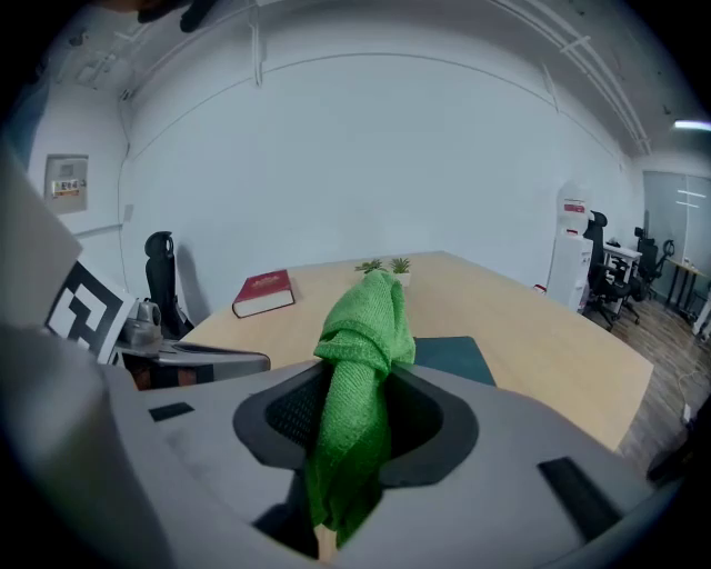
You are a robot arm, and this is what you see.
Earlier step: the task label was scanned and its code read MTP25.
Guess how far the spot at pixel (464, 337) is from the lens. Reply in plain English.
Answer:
Approximately 9.4 inches.
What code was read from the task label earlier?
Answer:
MTP25
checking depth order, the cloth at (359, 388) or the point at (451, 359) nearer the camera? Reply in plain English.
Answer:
the cloth
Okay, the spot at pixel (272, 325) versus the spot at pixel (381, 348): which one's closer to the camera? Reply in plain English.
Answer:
The spot at pixel (381, 348) is closest.
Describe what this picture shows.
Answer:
A gripper holds a green cloth in front of a light wooden table with a red book, small plants and a dark flat item on it, in a white-walled room with office chairs.
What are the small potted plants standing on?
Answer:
They are on the light wooden table.
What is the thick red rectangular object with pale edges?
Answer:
It is a book.
